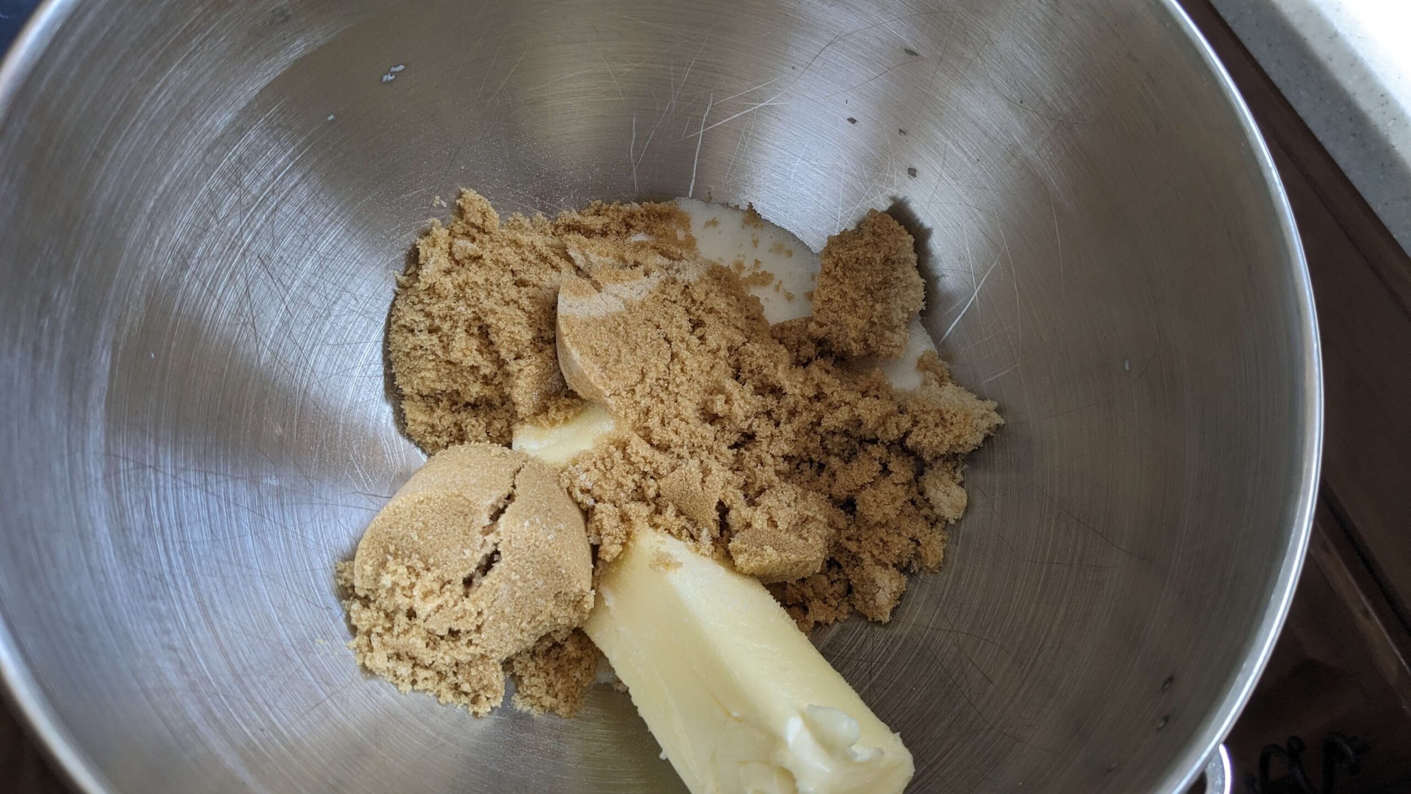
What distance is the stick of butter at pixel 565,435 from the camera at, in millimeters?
272
